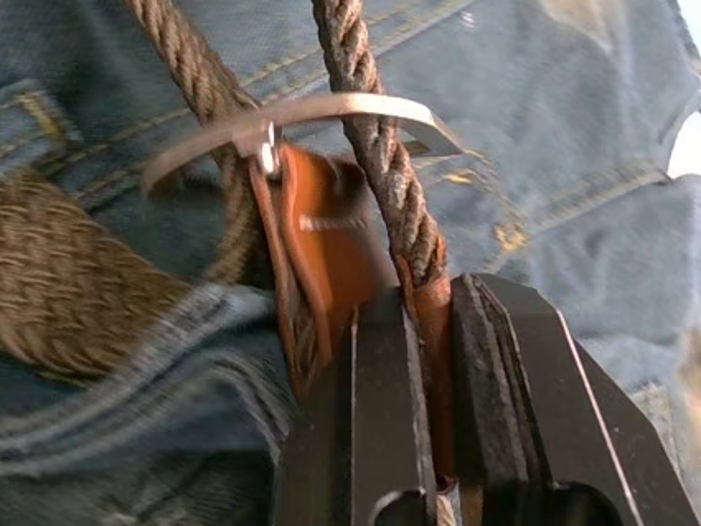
What distance separates the spot at pixel (91,455) from the camera?
A: 54 mm
B: 99 mm
Answer: B
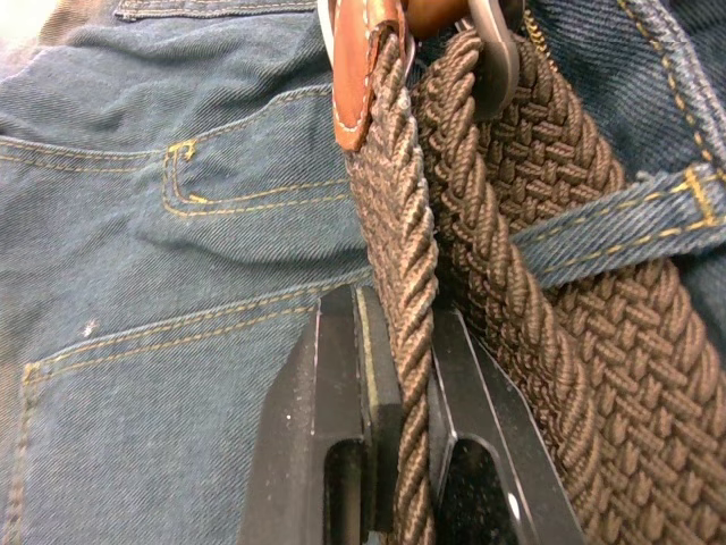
What distance separates the metal buckle at (496,47) from the camera?
A: 73 mm
B: 152 mm
Answer: A
